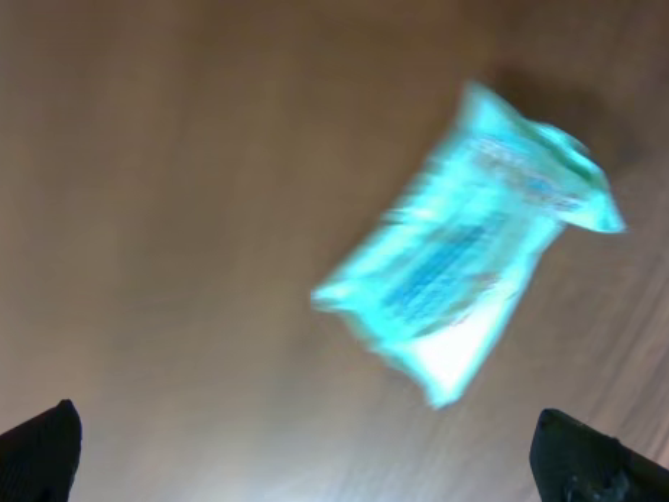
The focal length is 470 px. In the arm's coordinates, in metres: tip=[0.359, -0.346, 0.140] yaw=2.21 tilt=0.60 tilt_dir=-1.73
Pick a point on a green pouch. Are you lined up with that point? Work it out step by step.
Green pouch: at (424, 290)
Where the gripper would land if lowered vertically: (428, 336)
Gap right in the picture ≈ -0.002 m
Gap up in the picture ≈ 0.020 m
Picture right, in the arm's axes = (cos(yaw), sin(yaw)) = (cos(2.21), sin(2.21)) = (-0.597, 0.803)
Picture up, in the arm's axes = (-sin(yaw), cos(yaw)) = (-0.803, -0.597)
Move = gap right × picture right + gap up × picture up = -0.002 × (-0.597, 0.803) + 0.020 × (-0.803, -0.597) = (-0.015, -0.014) m
New position = tip + move = (0.359, -0.346) + (-0.015, -0.014) = (0.344, -0.360) m
Length of the move = √((-0.015)² + (-0.014)²) = 0.021 m
Lined up (within 0.02 m)? 0.021 ≥ 0.02, so no
